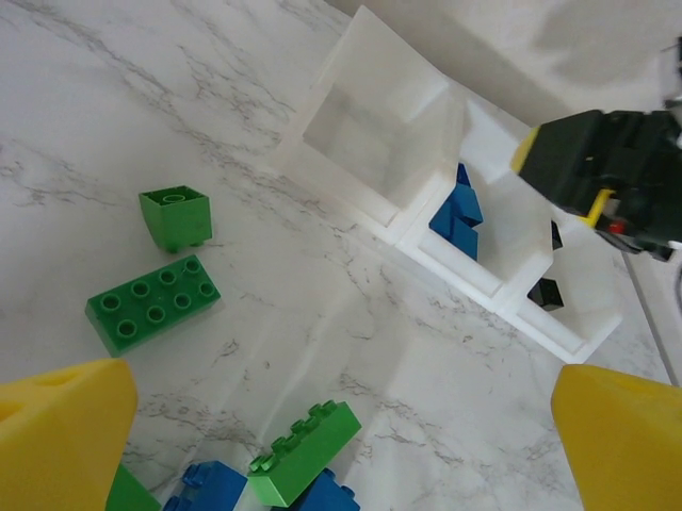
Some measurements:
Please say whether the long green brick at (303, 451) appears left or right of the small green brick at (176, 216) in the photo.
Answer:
right
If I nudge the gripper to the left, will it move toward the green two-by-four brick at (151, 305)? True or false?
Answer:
true
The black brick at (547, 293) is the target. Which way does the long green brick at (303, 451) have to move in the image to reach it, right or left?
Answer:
right
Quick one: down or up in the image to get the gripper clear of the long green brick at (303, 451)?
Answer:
up
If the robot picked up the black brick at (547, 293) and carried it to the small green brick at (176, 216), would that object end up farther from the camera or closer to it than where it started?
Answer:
closer
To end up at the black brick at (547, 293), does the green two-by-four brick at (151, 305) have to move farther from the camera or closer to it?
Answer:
farther
